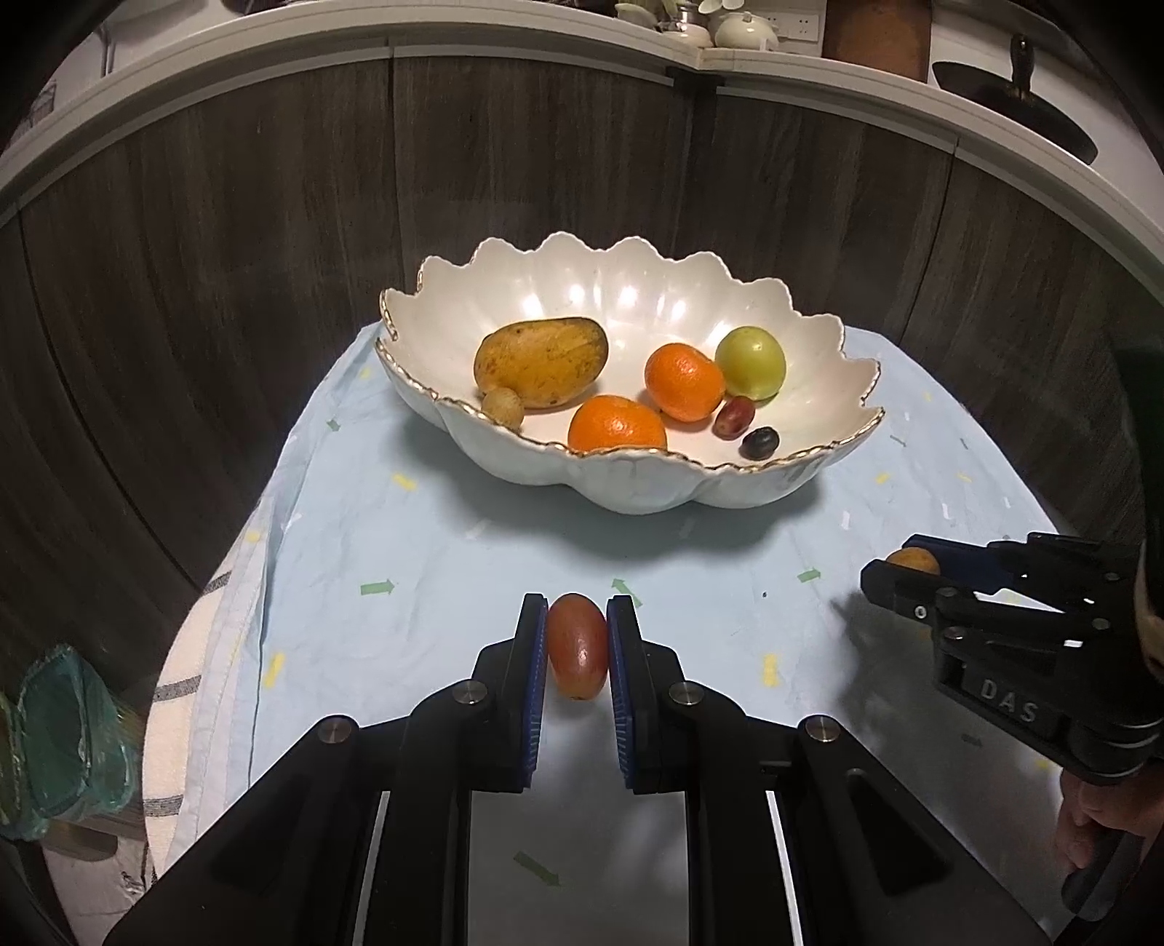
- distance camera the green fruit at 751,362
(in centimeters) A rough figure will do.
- About 25 cm.
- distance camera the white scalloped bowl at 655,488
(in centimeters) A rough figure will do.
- About 15 cm.
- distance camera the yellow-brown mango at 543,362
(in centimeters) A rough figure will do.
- About 22 cm.
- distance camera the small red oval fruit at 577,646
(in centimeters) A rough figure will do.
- About 11 cm.
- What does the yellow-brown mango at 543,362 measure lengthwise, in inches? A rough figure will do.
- About 3 in.
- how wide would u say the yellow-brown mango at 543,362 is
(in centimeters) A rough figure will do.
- About 5 cm.
